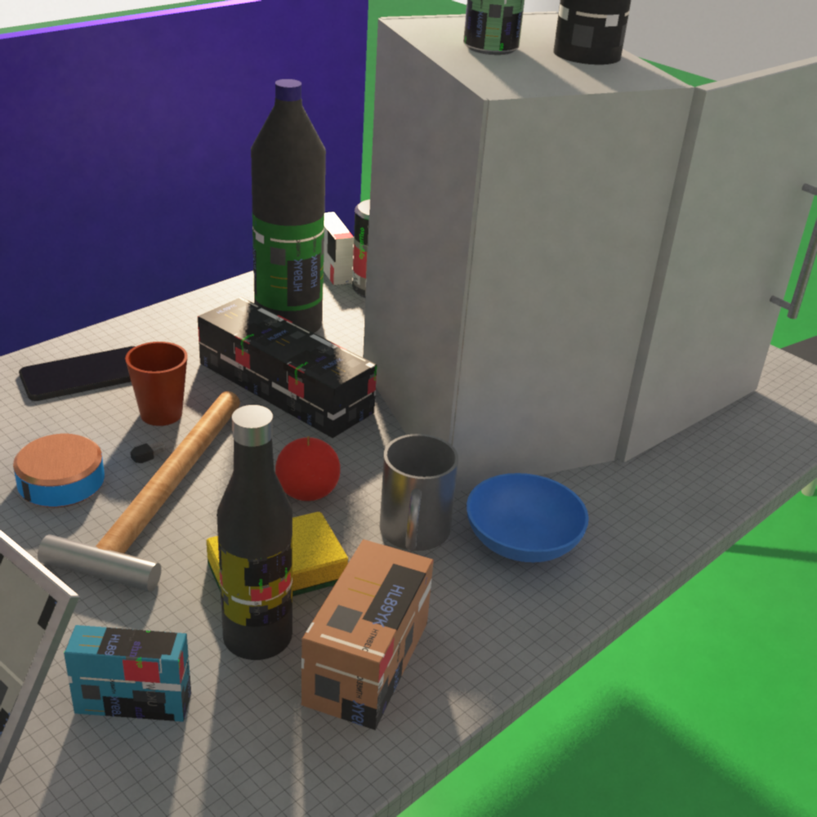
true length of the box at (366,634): 14.7 centimeters.
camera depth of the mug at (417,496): 96.6 centimeters.
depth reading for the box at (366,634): 82.0 centimeters.
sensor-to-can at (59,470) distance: 103.2 centimeters.
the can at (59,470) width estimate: 8.2 centimeters.
